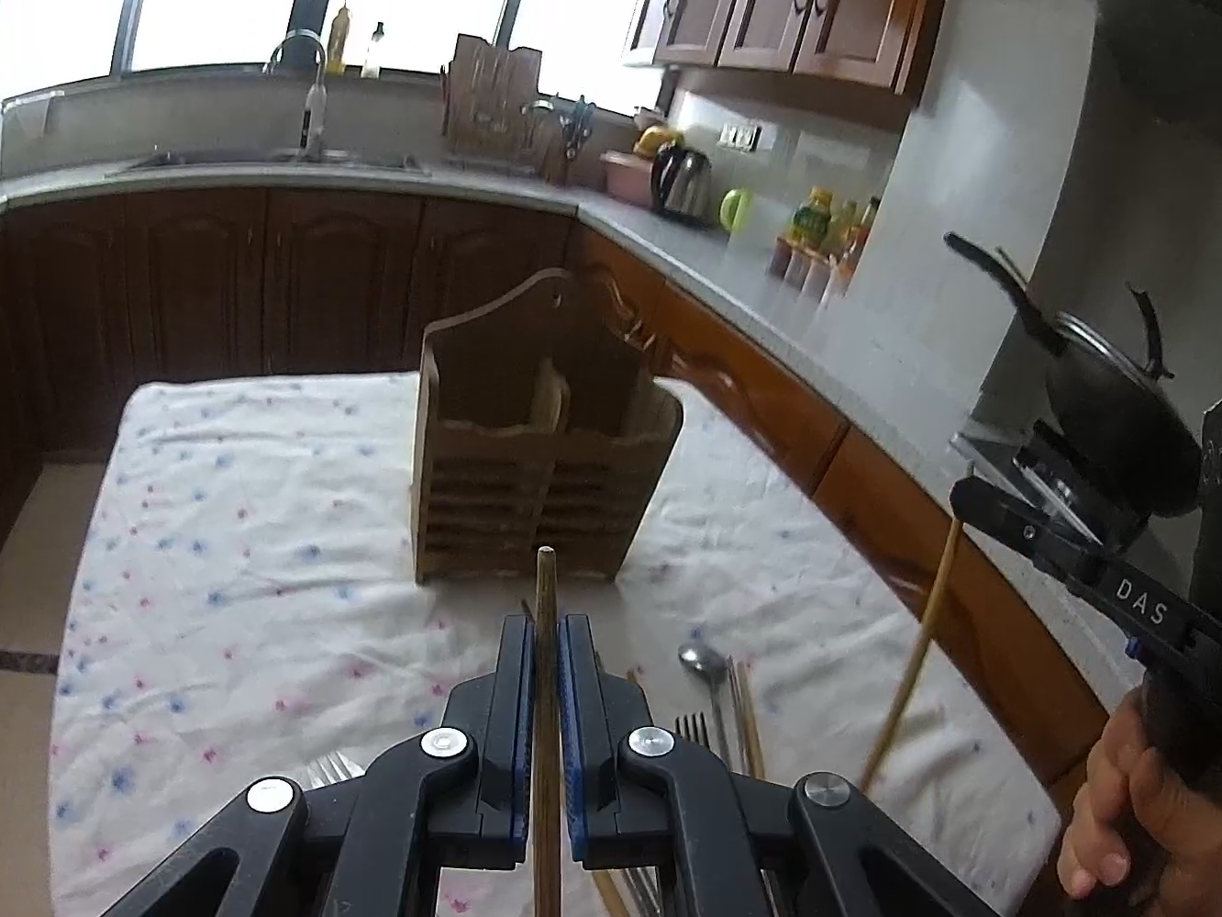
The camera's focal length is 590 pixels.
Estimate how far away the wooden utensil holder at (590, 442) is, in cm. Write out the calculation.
Physical size ≈ 14.4 cm
Edges: (416, 426), (680, 426)
Size in the image = 680 - 416 = 264 px
Depth = focal length * physical size / size in the image = 590 * 14.4 / 264 = 32.2 cm
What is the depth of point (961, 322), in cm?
71.6
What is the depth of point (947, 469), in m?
0.464
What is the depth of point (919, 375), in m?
0.784
